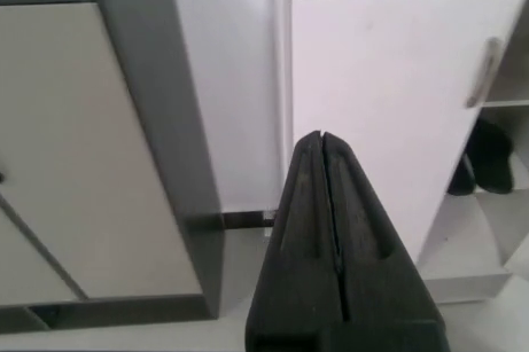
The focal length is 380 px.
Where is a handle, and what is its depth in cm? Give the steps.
Location: (488, 71)
Edge pixels: (475, 105), (498, 38)
Size in pixels = sqrt((498 - 475)^2 + (105 - 38)^2) = 71 px
True size: about 9.2 cm
Distance = focal length * true size / size in pixels = 380 * 9.2 / 71 = 49.2 cm
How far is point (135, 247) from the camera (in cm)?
71.8
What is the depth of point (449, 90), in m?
0.503
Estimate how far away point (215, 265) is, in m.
0.974
